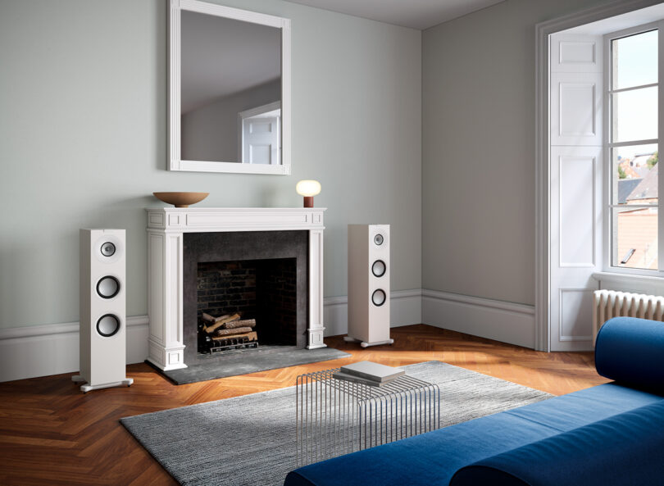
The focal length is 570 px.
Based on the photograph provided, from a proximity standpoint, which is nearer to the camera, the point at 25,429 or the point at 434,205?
the point at 25,429

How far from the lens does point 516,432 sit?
206cm

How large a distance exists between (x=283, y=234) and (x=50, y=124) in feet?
6.53

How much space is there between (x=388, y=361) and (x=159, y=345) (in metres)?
1.84

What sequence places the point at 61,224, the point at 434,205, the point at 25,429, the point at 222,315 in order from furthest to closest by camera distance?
the point at 434,205, the point at 222,315, the point at 61,224, the point at 25,429

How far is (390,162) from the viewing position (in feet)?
20.0

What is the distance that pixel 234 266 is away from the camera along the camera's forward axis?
5.32 m

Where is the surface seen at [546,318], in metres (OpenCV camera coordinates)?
(1.88, 0.66, 5.03)

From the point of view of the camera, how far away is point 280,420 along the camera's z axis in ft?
10.9

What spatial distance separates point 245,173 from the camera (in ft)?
16.7

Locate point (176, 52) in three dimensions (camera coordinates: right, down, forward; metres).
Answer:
(-1.27, -1.56, 4.70)

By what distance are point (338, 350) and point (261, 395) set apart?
137 centimetres

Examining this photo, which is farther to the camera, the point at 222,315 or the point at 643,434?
the point at 222,315

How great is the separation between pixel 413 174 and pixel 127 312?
3.31m

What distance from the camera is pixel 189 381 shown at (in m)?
4.07

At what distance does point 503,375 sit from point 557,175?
1841 millimetres

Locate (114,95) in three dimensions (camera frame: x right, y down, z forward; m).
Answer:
(-1.71, -1.16, 4.51)

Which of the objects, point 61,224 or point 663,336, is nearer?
point 663,336

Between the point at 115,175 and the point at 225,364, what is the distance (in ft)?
5.68

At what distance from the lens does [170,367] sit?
438cm

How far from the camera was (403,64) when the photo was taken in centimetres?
614

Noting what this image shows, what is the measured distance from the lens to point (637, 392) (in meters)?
2.48

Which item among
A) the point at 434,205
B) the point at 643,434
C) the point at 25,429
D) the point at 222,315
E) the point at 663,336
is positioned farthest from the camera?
the point at 434,205
